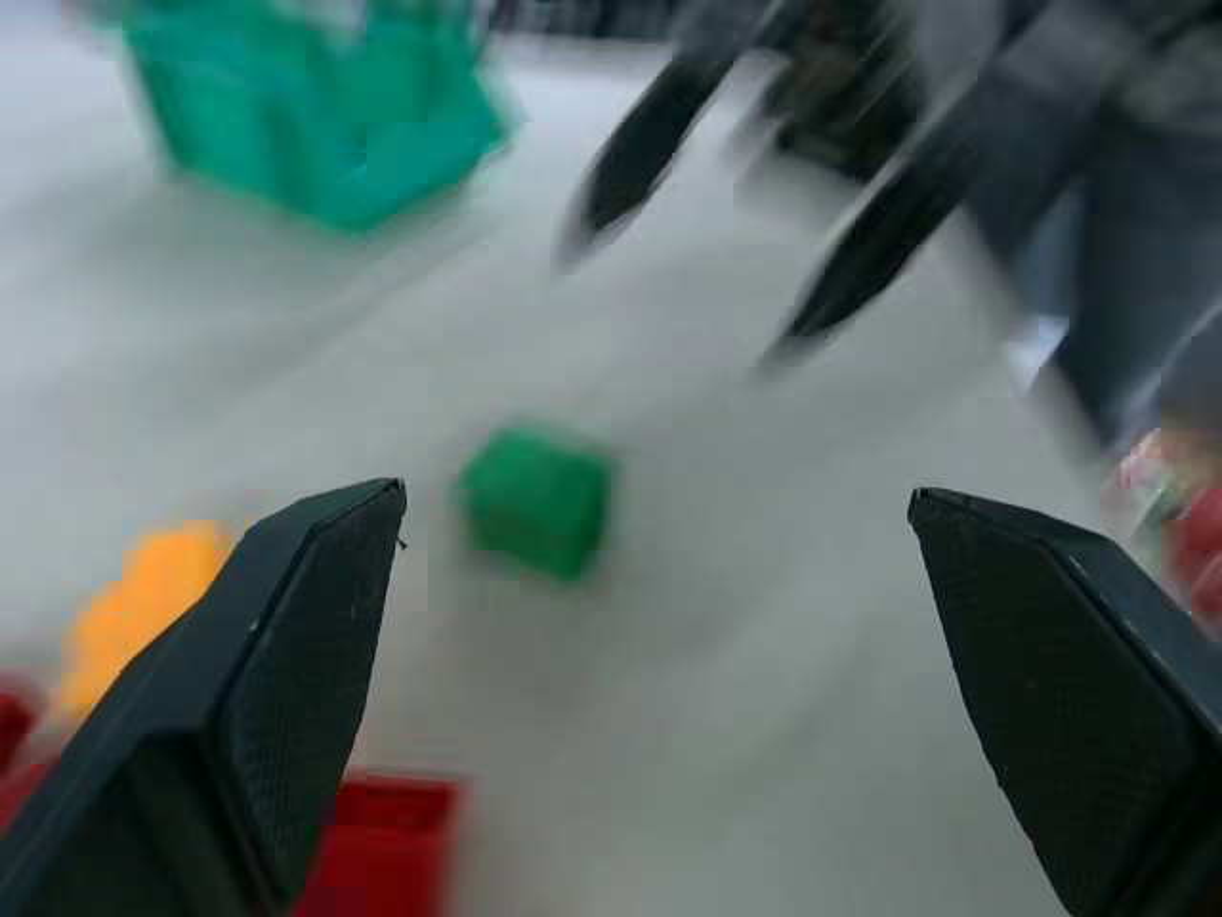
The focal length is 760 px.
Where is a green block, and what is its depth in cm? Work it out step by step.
Pixel: (539, 503)
Edges: (464, 469), (606, 524)
Span in the image = √((606 - 464)² + (524 - 469)²) = 152 px
Actual span ≈ 4.7 cm
Distance from the camera = focal length · actual span / span in the image = 760 · 4.7 / 152 = 23.5 cm
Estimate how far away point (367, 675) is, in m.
0.09
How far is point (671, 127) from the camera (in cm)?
20.4
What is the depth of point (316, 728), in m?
0.07
